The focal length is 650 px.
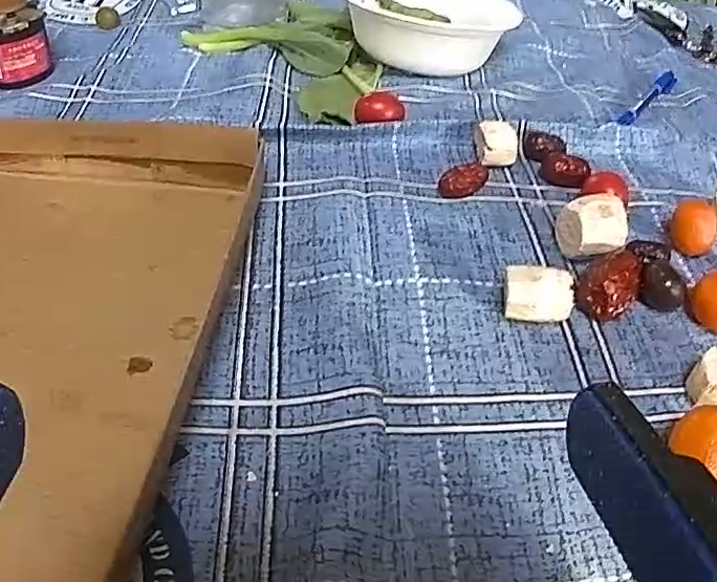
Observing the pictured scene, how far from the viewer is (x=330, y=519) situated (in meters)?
0.225

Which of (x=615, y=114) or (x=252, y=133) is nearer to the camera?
(x=252, y=133)

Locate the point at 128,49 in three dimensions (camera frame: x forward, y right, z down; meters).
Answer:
(0.513, -0.202, -0.210)

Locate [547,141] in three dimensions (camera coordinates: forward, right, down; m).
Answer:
(0.397, 0.124, -0.094)

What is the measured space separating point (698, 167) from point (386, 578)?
34.2cm

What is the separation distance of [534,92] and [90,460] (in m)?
0.395

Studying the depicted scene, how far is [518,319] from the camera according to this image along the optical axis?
0.993ft

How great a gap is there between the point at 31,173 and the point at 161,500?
9.86 inches

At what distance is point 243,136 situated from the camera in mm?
343

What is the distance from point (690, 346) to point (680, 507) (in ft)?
0.801

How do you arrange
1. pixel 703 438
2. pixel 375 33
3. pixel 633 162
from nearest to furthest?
pixel 703 438 < pixel 633 162 < pixel 375 33

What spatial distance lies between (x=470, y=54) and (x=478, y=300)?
0.772 ft

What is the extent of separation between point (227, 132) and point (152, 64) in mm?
196

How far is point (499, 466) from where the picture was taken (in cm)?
24.6

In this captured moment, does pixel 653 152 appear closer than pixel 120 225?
No

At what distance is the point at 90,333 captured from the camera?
28.1 centimetres

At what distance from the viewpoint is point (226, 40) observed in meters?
0.508

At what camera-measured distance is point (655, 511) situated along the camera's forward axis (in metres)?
0.081

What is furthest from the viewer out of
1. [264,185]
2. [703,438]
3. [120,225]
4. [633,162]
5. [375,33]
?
[375,33]

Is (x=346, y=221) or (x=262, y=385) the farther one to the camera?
(x=346, y=221)

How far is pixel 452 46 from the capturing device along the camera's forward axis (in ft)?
1.469

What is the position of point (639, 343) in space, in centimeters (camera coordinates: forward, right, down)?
(29.3, 13.7, 2.9)

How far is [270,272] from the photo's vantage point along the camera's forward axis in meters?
0.321
